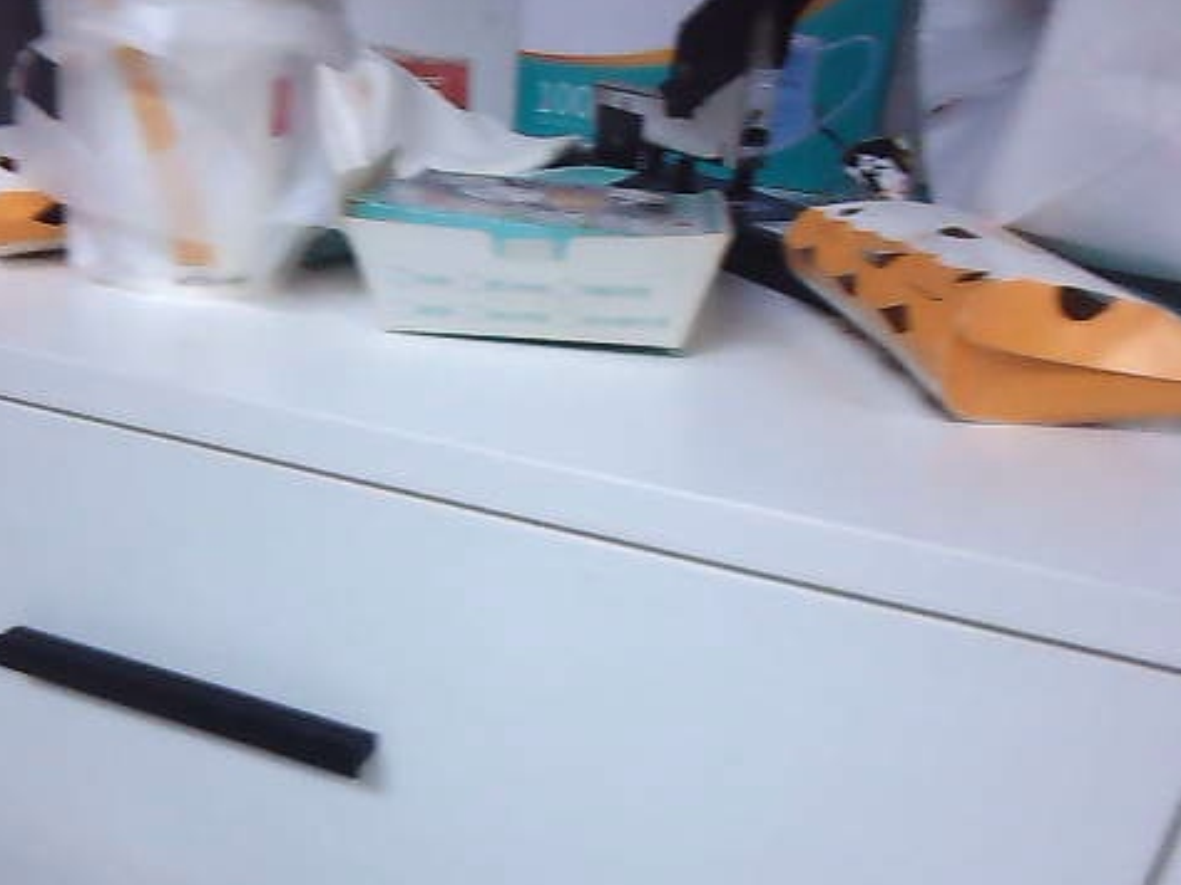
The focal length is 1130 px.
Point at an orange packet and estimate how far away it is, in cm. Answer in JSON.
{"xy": [1003, 316], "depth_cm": 32.3}
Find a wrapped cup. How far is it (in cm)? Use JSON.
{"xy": [185, 140], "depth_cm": 38.7}
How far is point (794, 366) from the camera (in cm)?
38.6
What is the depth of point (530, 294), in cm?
37.4
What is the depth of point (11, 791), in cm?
45.2
